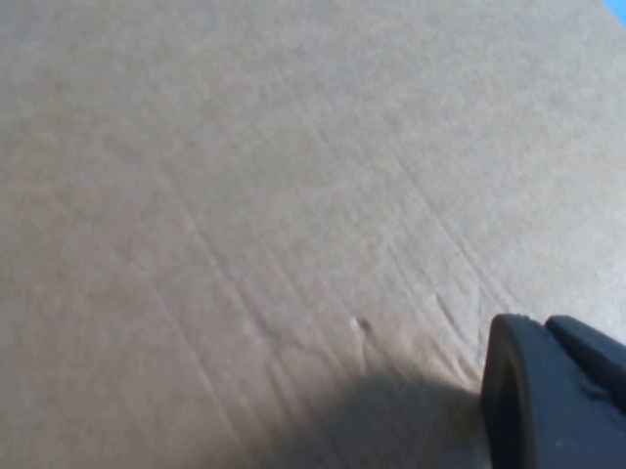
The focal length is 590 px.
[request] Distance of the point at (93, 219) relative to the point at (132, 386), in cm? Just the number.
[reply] 3.2
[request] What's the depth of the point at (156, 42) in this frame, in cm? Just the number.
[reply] 14.0
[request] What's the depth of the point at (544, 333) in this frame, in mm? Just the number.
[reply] 112
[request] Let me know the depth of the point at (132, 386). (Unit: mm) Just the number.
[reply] 98
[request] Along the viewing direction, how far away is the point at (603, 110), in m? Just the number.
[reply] 0.212
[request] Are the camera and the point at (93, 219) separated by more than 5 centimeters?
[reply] Yes
